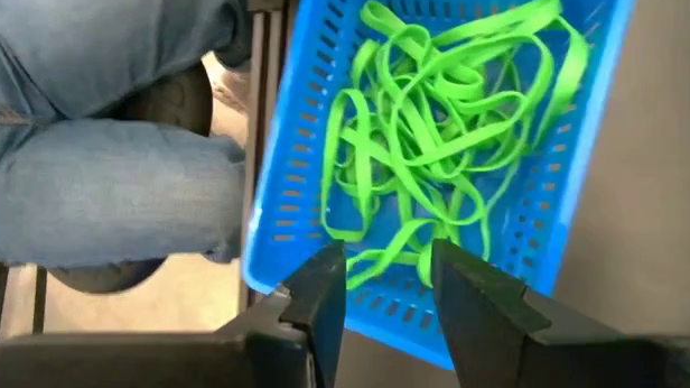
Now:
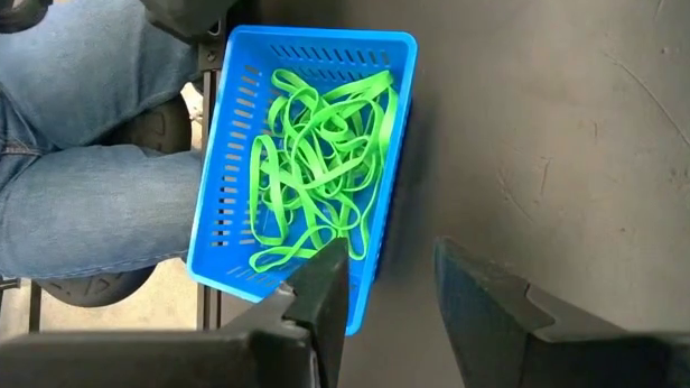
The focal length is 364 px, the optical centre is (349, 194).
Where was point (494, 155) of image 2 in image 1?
out of view
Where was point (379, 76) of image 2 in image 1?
[540, 3]
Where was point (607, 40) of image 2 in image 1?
out of view
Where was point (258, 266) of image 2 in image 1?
hidden
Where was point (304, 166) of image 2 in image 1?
[403, 135]
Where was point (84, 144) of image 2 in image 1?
[92, 113]
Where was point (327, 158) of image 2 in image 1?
[439, 125]
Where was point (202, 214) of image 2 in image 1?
[265, 196]
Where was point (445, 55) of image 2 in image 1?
out of view
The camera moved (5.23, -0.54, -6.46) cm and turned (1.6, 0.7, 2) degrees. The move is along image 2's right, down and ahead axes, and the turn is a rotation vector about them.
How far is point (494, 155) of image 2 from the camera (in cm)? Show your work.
Same point in image 1: out of view, so can't triangulate
Depth ~ 21.5 cm
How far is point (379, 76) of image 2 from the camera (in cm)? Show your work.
Same point in image 1: (540, 3)
Lens distortion: small
With the camera's turn undone = (540, 3) rotated by (-1.6, -0.7, -2) degrees = (525, 11)
Shift in x = 525 - 379 = 146 px
Pixels from centre = 525 - 349 = 176 px
Depth = (focal length * move right - pixels from centre * move ahead) / shift = (364 * 5.23 - 176 * (-6.46)) / 146 = (1903.72 - (-1136.96)) / 146 = 3040.68 / 146 = 20.8 cm
